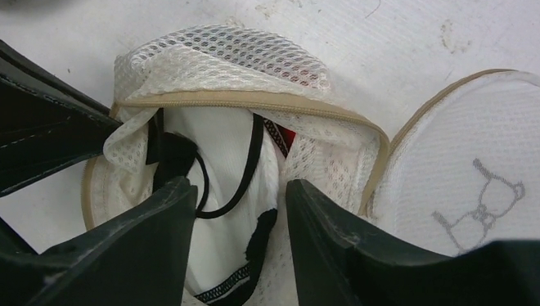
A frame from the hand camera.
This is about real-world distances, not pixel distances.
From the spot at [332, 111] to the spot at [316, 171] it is 3.0cm.
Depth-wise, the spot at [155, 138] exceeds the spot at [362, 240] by 11.2cm.
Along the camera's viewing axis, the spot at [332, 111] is 15.1cm out.
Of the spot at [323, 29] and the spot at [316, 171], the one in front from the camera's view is the spot at [316, 171].
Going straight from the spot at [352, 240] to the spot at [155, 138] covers 14.2cm.
